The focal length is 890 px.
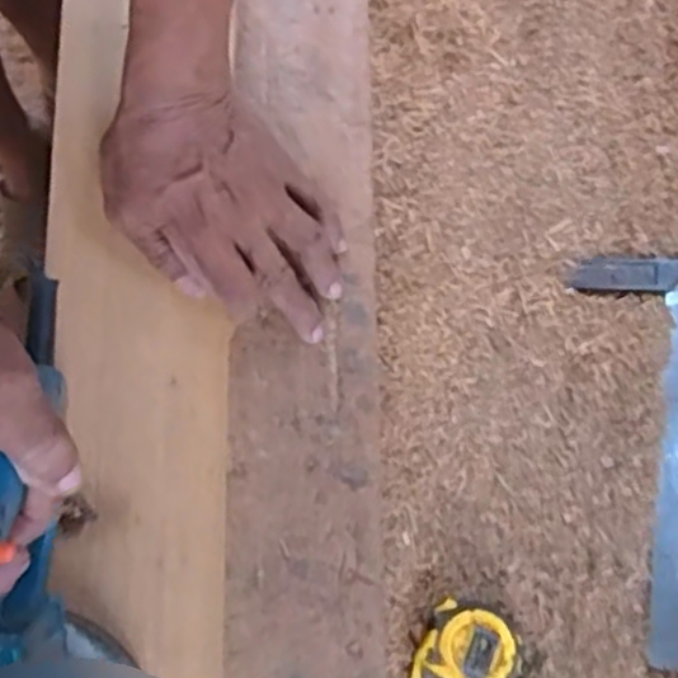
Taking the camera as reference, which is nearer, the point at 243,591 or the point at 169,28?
the point at 169,28

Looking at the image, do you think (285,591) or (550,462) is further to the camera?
(550,462)

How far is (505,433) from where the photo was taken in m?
0.713

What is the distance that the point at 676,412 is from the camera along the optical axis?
0.676m

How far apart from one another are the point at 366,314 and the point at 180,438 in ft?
0.453

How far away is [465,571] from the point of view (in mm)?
688

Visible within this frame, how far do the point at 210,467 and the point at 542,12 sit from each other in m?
0.525

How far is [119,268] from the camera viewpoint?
50.9cm

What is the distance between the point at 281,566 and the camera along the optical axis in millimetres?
533

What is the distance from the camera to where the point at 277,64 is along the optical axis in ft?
1.904

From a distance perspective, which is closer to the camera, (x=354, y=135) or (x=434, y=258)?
(x=354, y=135)

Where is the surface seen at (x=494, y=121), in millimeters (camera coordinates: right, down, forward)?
(137, -192, 772)

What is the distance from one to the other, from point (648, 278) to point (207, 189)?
39.6 cm

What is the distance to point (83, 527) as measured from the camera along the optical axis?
1.607 feet

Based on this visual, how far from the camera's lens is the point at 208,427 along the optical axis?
50.7 cm

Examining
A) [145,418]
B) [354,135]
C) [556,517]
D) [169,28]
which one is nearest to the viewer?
[169,28]

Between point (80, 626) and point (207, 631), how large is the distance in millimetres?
68

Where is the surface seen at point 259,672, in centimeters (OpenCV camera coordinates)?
(-4.5, 18.9, 52.3)

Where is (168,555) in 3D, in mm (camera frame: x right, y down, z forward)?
(-92, 116, 493)

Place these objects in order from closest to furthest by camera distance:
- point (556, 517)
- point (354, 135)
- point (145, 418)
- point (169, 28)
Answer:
1. point (169, 28)
2. point (145, 418)
3. point (354, 135)
4. point (556, 517)

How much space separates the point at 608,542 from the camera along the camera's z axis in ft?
2.200

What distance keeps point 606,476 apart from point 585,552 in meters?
0.058

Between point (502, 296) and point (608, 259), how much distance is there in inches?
3.65
